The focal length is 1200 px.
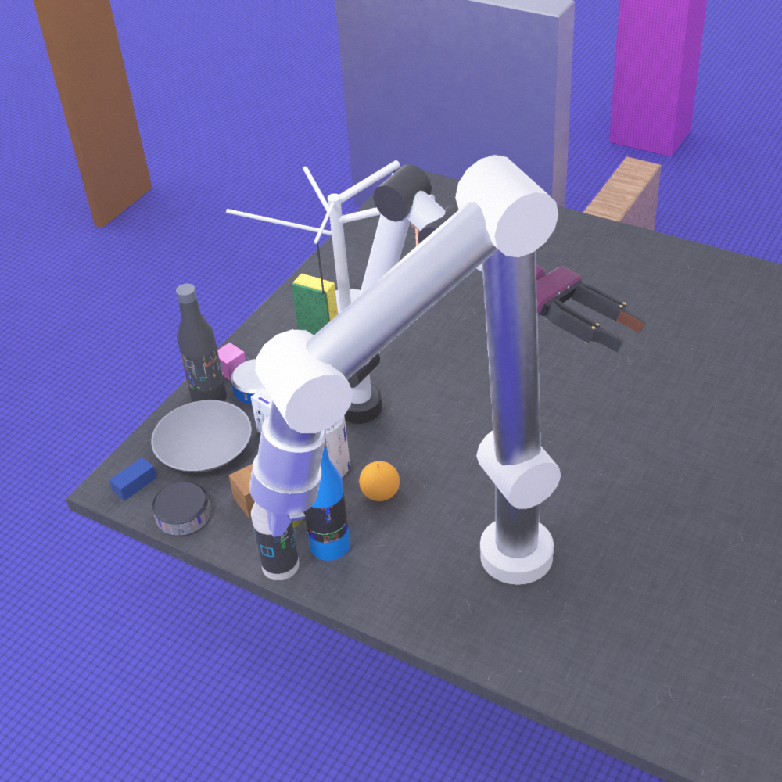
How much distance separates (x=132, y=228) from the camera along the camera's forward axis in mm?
3643

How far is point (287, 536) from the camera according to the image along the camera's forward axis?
66.28 inches

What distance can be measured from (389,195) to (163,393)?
5.298 ft

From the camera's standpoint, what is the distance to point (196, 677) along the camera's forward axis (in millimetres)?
2438

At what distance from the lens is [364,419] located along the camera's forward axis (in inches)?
76.96

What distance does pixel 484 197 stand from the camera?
1288 millimetres

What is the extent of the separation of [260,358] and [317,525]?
0.45 metres

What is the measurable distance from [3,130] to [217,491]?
2.71 m

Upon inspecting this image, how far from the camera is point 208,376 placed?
1967 millimetres

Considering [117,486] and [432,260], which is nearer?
[432,260]

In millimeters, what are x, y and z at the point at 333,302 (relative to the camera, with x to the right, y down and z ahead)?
(-96, -149, 2005)

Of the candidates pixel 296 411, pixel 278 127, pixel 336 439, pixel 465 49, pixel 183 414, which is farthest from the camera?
pixel 278 127

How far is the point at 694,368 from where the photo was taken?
6.614ft

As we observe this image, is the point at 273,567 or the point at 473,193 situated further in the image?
the point at 273,567

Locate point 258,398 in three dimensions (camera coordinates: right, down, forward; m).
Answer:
(-0.211, 0.012, 1.908)

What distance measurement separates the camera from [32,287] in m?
3.45

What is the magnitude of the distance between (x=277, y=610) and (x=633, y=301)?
1.01 metres

